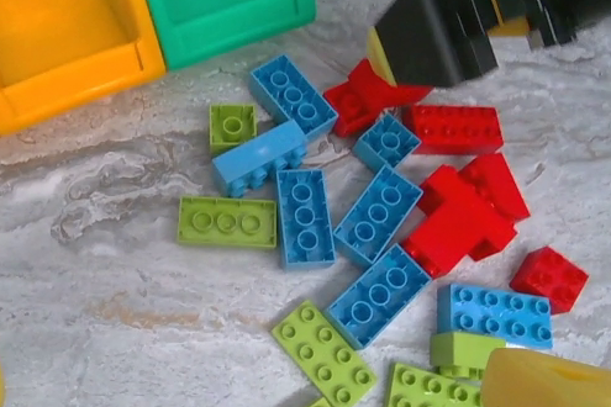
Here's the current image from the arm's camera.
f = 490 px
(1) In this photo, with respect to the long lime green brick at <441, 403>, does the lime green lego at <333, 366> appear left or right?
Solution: Left.
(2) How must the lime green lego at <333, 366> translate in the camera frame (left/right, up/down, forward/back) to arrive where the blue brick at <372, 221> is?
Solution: Right by 2.9cm, up by 8.7cm and forward by 2.2cm.
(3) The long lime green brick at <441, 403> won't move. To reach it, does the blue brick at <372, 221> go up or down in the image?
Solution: Down.
